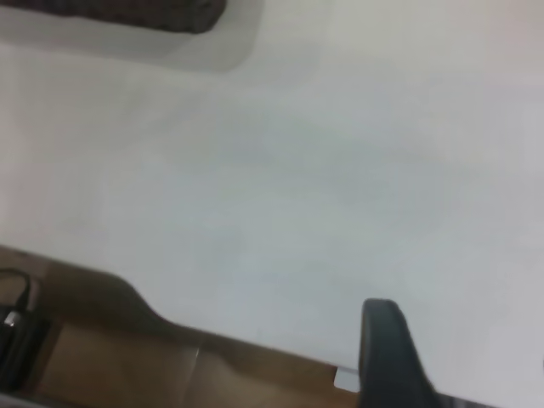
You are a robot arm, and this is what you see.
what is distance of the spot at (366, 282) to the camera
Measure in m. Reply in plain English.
0.411 m or so.
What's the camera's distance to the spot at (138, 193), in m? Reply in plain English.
I'd estimate 0.431 m.
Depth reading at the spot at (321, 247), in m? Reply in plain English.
Its depth is about 0.419 m.
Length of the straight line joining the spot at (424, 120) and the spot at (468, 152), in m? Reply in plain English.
They're about 0.047 m apart.
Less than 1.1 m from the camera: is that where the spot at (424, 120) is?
yes
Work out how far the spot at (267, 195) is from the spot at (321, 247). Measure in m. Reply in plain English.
Best guess: 0.063 m.
